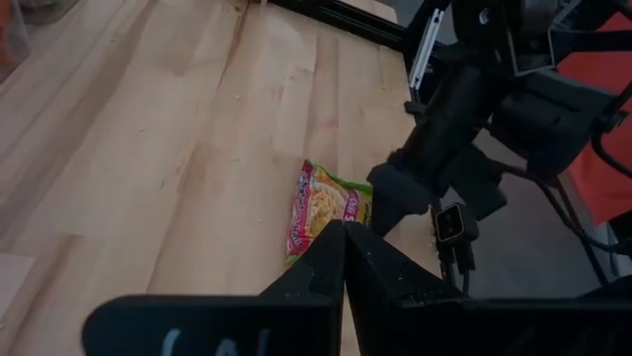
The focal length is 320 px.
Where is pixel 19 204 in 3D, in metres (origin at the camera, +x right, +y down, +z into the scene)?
(-0.275, 0.021, 0.291)

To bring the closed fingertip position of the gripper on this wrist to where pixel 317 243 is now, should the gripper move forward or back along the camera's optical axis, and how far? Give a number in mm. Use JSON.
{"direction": "back", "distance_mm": 25}

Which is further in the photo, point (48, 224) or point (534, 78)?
point (48, 224)

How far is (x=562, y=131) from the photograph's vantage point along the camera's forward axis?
0.793 feet

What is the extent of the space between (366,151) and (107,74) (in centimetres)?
36.5

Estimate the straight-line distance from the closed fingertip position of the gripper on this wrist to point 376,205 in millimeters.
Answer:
242

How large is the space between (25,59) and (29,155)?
139 mm

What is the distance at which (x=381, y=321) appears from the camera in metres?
0.065

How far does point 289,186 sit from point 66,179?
23.5cm

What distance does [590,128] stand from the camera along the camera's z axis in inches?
9.36

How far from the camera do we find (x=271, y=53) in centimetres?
53.6

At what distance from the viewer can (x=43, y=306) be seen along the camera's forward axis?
260 millimetres

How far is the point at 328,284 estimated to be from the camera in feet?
0.207

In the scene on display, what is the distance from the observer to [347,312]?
0.347 metres

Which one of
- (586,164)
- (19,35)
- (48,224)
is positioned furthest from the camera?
(586,164)

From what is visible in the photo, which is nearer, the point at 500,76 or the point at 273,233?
the point at 500,76

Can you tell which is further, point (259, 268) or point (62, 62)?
point (62, 62)

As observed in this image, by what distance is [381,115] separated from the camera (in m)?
0.555

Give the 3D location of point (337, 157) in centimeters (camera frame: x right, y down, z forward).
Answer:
(2.8, -3.4, 46.4)

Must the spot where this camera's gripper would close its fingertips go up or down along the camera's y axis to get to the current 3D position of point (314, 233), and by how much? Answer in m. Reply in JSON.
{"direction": "down", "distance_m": 0.042}

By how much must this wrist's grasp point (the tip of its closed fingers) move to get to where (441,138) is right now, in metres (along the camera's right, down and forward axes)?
(0.108, -0.059, 0.195)

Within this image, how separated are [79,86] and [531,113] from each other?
0.478 m

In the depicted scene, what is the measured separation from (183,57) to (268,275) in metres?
0.336

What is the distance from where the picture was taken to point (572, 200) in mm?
2318

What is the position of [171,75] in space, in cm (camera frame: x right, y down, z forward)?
(-20.2, -14.5, 43.7)

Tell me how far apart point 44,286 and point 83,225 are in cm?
5.8

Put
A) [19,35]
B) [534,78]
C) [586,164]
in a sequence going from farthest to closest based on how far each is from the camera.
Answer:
[586,164]
[19,35]
[534,78]
